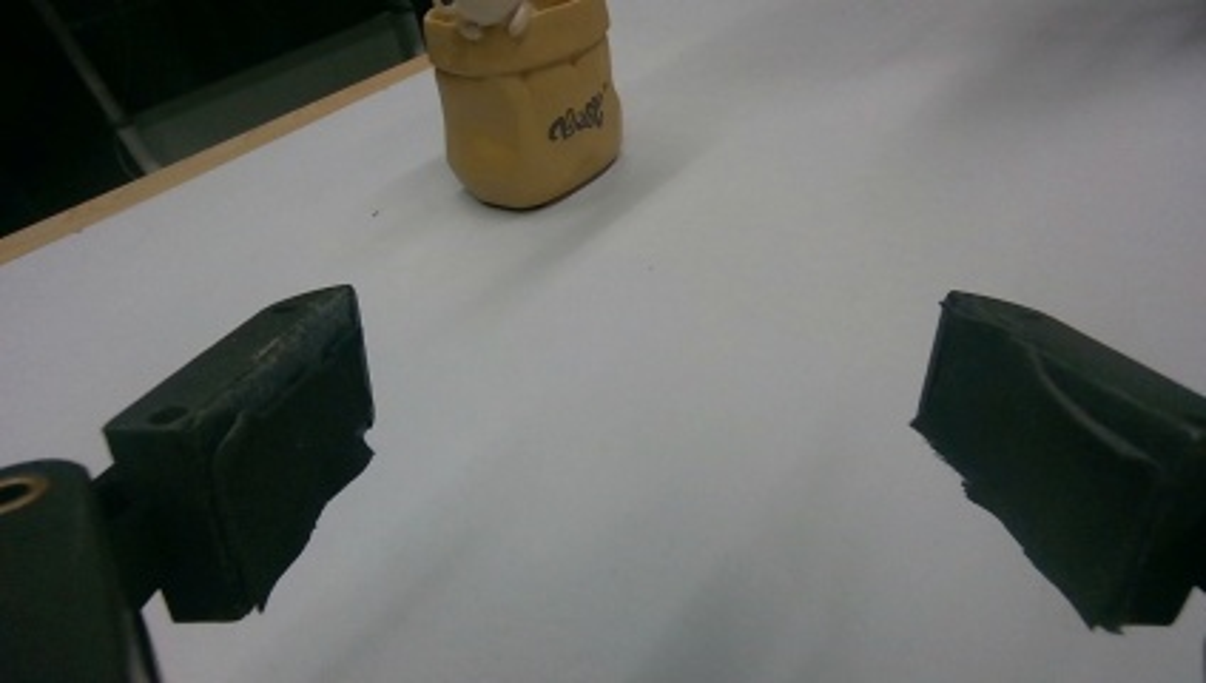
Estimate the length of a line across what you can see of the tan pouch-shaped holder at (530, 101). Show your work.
True size ~ 7.7 cm
Edges: (444, 113), (616, 91)
Size in the image = sqrt((616 - 444)**2 + (113 - 91)**2) = 173 px
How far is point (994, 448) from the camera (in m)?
0.080
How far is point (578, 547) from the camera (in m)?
0.156
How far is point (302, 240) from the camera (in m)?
0.289
